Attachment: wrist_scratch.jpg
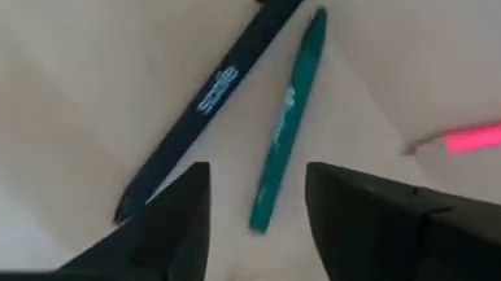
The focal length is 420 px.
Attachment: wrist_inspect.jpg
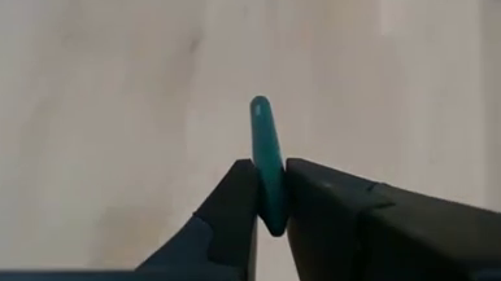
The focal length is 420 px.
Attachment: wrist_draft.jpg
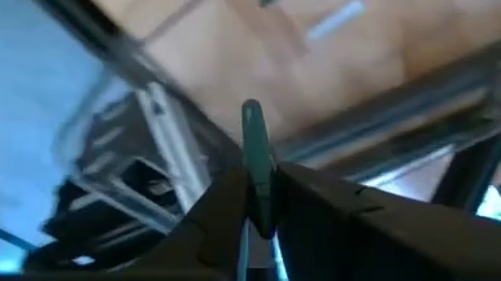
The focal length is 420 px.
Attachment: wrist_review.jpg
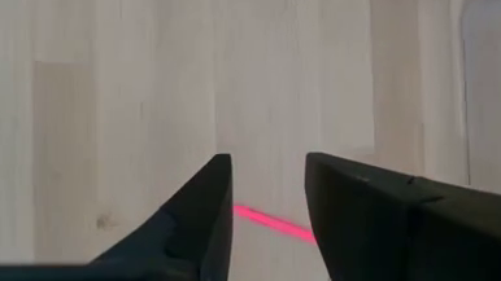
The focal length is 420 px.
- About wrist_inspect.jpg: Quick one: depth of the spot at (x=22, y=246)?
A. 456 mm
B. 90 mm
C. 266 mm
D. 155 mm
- C.
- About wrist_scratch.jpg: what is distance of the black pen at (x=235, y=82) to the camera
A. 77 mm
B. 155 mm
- B.
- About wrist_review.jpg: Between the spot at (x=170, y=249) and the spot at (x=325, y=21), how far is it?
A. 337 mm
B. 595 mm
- A.
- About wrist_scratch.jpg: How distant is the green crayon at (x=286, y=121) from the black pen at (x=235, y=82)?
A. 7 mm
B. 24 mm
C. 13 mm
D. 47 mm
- B.
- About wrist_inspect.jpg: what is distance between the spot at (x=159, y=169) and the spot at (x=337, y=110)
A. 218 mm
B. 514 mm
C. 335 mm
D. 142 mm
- D.
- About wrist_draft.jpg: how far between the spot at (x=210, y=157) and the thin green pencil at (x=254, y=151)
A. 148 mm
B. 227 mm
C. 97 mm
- B.
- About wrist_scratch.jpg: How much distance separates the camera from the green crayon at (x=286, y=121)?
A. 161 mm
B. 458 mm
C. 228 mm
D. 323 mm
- A.
